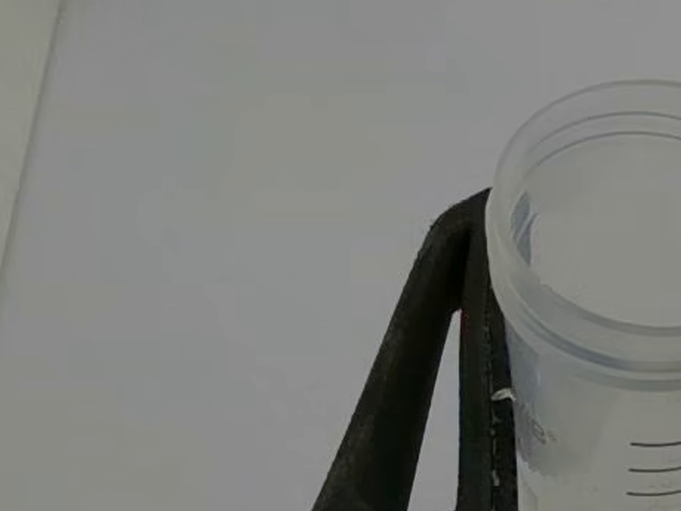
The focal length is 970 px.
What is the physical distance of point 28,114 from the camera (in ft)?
1.227

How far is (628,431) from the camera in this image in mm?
131

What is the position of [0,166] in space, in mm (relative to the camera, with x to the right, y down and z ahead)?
(-112, -30, 358)

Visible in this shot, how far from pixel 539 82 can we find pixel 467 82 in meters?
0.026

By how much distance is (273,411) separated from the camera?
0.323 meters

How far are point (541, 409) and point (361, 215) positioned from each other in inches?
8.04

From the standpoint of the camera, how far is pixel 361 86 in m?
0.354

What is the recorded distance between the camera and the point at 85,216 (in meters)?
0.361

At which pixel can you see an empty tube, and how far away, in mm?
[646,354], 120 mm

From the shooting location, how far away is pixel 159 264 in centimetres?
34.9

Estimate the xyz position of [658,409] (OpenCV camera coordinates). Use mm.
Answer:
(43, 21, 126)

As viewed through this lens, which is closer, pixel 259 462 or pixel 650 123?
pixel 650 123

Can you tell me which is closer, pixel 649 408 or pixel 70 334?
pixel 649 408

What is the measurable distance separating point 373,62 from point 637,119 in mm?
219

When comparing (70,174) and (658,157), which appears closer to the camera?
(658,157)

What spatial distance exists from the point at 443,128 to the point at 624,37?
75 mm

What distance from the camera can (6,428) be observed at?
0.342 m

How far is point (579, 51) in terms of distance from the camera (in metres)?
0.344
